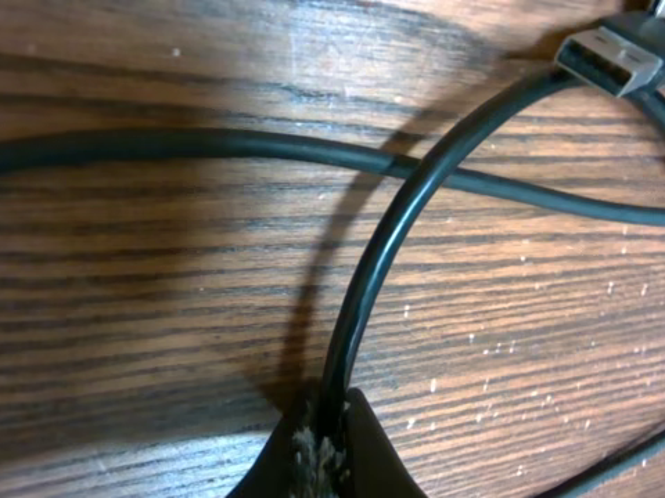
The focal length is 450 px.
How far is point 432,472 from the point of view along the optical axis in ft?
0.380

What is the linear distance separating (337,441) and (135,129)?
64 millimetres

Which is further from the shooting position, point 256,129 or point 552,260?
point 552,260

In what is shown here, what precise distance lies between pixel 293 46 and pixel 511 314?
0.077 meters

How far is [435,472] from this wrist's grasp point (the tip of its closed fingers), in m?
0.042

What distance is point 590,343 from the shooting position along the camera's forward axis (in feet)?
0.392

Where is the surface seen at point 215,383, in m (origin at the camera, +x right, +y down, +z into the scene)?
(-0.023, 0.026, 0.087)

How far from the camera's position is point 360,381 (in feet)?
0.323

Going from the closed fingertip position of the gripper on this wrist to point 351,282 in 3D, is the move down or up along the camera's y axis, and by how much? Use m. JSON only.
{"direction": "up", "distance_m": 0.028}

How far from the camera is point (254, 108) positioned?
73 millimetres

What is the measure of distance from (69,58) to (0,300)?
39mm

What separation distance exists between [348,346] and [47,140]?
2.33 inches

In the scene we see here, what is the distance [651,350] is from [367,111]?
11.4 centimetres

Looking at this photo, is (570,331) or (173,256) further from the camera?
(570,331)

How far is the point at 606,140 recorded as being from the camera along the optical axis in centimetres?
9.8

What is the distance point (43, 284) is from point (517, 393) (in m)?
0.109

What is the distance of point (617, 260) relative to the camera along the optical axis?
112mm

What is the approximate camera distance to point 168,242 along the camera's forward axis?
75 mm

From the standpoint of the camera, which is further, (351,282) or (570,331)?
(570,331)

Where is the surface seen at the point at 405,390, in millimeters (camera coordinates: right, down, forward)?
(17, 33, 103)

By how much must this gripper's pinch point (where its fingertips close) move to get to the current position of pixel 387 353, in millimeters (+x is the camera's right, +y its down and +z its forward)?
(13, -11, 3)

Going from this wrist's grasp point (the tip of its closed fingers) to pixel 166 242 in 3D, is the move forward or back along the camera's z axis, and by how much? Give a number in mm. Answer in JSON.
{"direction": "back", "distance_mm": 20}

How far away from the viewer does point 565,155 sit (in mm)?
96

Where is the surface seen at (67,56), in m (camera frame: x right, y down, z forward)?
(-0.037, -0.027, 0.062)

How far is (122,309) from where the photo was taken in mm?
77
